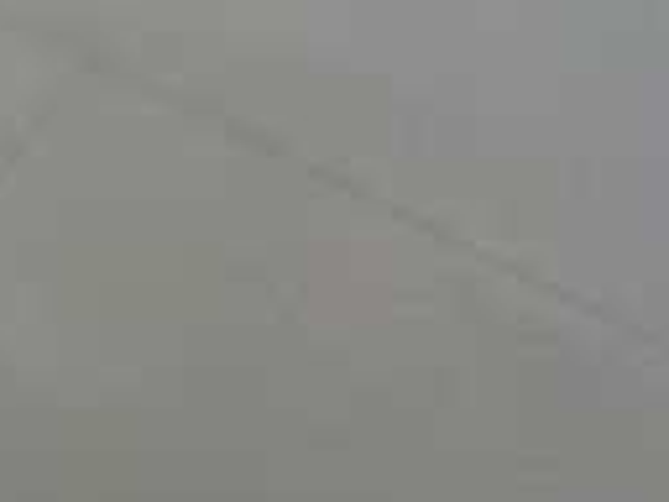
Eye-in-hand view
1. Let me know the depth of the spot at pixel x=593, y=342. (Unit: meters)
0.211
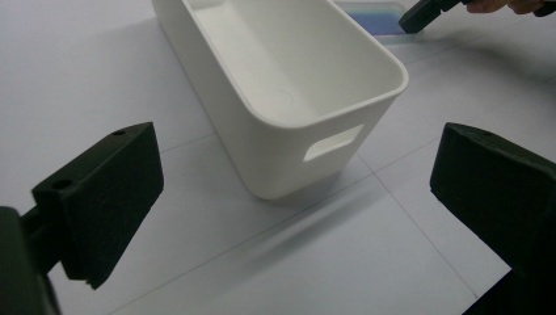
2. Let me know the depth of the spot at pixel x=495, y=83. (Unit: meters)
0.320
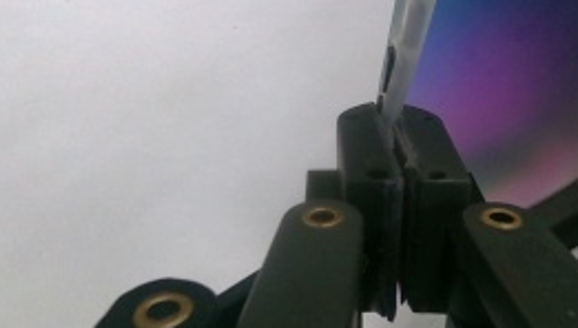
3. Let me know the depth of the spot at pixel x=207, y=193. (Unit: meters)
0.280
